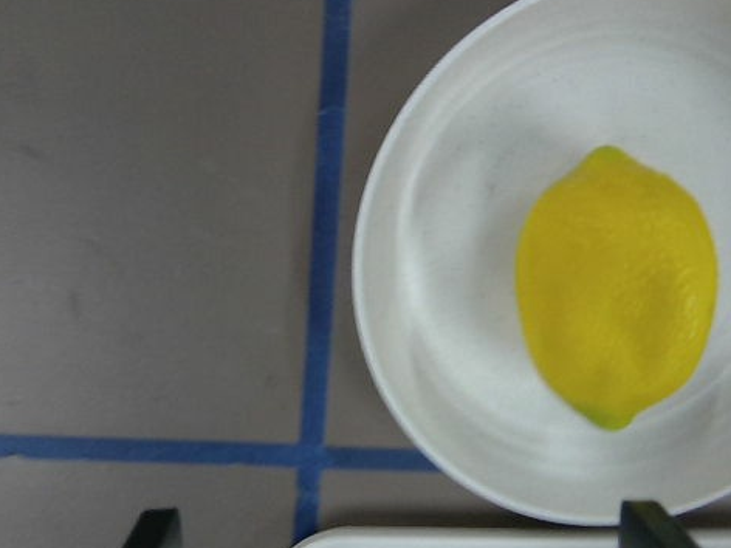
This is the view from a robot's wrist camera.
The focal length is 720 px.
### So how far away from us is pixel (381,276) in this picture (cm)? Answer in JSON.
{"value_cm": 26.1}

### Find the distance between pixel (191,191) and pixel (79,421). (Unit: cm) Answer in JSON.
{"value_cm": 10.2}

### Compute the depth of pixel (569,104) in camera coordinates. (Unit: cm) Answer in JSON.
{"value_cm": 26.5}

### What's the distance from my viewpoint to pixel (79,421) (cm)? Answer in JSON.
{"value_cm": 27.9}

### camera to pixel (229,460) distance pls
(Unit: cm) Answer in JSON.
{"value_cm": 28.7}

